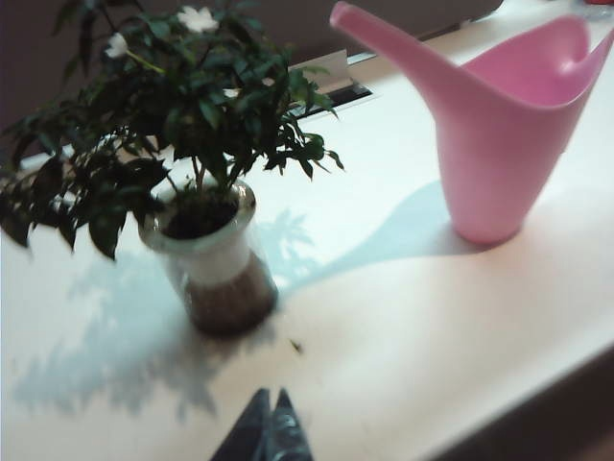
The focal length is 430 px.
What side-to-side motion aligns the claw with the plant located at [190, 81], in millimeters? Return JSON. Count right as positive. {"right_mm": -86}
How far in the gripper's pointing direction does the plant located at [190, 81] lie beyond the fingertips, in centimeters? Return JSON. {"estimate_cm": 27.2}
